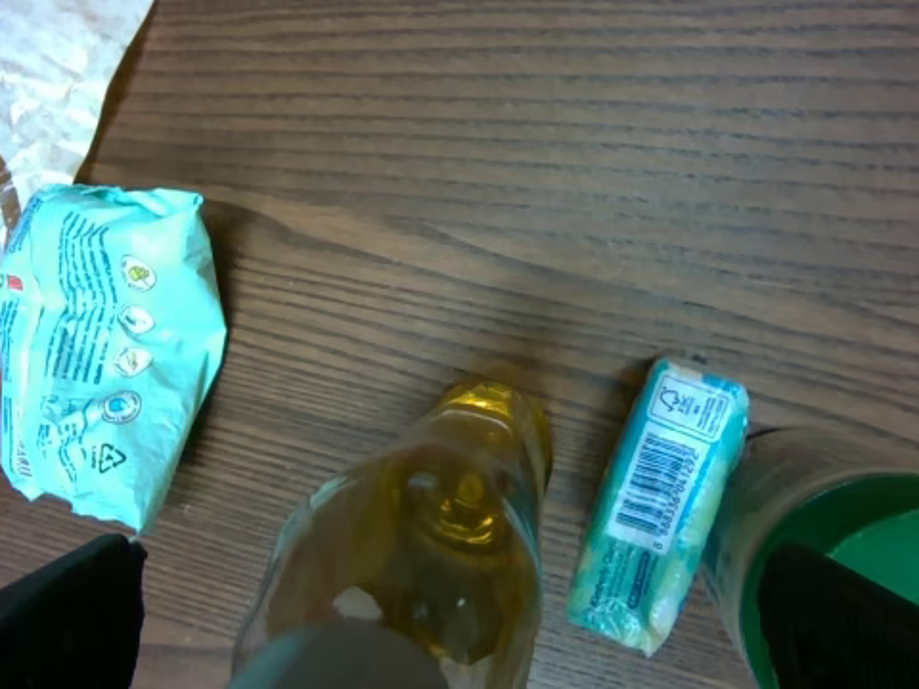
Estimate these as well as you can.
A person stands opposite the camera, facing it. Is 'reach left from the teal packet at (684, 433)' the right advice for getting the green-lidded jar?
yes
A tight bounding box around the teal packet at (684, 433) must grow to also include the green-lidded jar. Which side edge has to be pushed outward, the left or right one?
right
